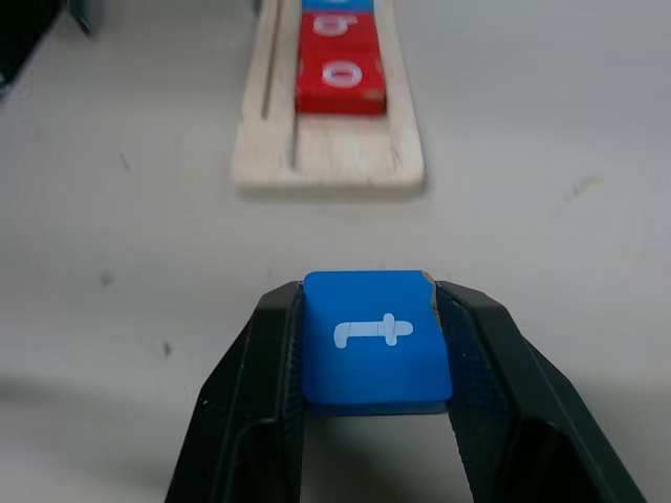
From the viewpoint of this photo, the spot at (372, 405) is 0.08 m away.
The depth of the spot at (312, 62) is 0.15 m.
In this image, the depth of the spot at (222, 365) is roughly 0.07 m.
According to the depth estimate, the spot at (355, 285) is 0.10 m from the camera.
